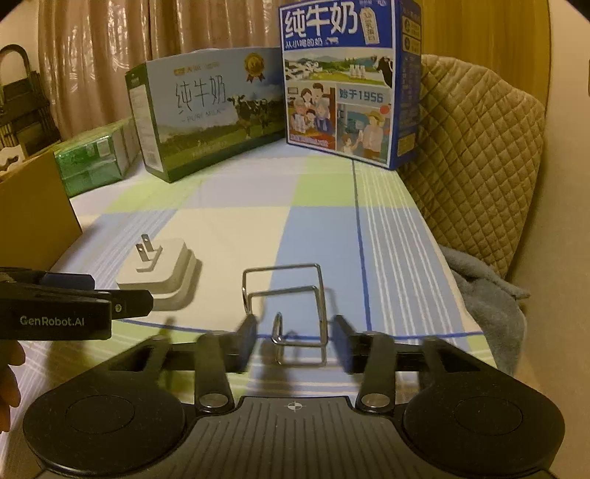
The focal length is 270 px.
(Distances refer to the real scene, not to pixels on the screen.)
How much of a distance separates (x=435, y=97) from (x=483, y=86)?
0.400 ft

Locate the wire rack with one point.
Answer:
(291,306)

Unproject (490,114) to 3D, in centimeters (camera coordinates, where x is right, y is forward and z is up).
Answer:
(39.2, 39.8, 28.3)

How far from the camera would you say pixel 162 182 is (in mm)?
407

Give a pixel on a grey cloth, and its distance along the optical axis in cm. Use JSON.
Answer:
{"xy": [490, 295], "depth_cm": 46.2}

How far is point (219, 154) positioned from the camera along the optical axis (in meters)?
0.447

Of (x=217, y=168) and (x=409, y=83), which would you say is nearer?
(x=409, y=83)

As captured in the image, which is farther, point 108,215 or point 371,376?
point 108,215

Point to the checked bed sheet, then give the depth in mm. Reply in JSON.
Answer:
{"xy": [325, 236], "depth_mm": 267}

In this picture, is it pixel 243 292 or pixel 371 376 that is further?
pixel 243 292

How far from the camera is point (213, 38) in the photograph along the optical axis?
3.321 ft

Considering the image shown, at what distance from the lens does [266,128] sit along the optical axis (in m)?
0.498

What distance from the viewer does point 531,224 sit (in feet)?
1.773

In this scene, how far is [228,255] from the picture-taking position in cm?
25.2

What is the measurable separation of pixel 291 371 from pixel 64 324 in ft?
0.430

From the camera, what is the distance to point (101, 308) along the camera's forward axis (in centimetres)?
11.1

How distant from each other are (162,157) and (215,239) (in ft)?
0.680

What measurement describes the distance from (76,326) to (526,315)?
874 millimetres

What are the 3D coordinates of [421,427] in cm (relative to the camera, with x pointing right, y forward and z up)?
(2.7, 4.5, -3.7)

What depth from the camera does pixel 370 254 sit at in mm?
244
